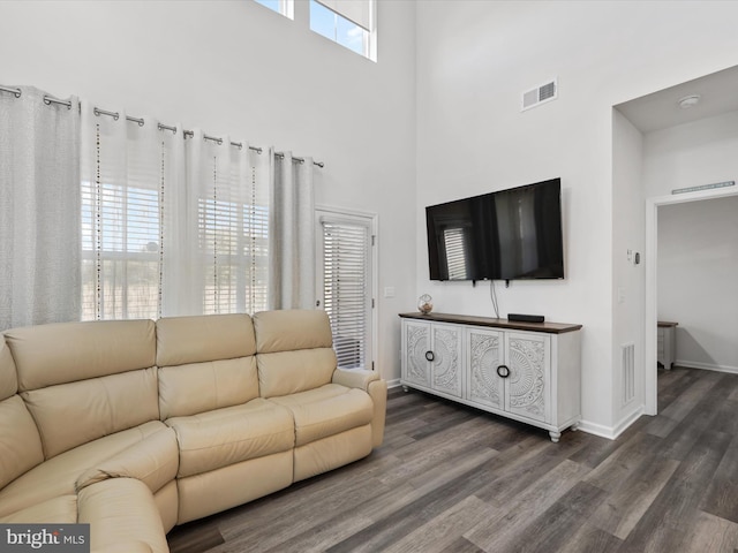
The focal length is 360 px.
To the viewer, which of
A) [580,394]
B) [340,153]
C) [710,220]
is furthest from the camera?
[710,220]

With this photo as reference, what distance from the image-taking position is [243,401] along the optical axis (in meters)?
2.62

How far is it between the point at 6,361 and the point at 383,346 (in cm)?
319

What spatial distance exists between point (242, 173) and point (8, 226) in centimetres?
156

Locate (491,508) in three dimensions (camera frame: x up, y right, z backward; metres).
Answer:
(-1.34, 0.71, -2.07)

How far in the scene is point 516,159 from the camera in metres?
3.64

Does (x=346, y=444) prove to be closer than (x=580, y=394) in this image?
Yes

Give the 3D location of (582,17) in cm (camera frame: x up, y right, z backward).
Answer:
(225, 186, -313)

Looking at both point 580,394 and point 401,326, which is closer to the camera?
point 580,394

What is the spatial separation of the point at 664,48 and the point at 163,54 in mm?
3873

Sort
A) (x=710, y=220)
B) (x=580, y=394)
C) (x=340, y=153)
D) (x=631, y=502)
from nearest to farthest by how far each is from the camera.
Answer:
(x=631, y=502) → (x=580, y=394) → (x=340, y=153) → (x=710, y=220)

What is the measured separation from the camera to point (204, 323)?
2645 millimetres

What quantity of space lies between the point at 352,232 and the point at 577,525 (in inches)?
120

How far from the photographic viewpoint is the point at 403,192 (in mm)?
4523

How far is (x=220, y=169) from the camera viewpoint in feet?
9.93

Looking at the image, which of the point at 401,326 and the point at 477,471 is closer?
the point at 477,471

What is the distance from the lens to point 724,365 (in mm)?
4918

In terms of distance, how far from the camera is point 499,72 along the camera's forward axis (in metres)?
3.81

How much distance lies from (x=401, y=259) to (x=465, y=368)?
1565 millimetres

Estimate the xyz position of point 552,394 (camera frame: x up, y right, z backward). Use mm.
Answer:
(-946, 1472, -2883)

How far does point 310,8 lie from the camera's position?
3.81 metres

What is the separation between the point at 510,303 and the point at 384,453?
194 cm

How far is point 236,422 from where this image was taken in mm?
2109
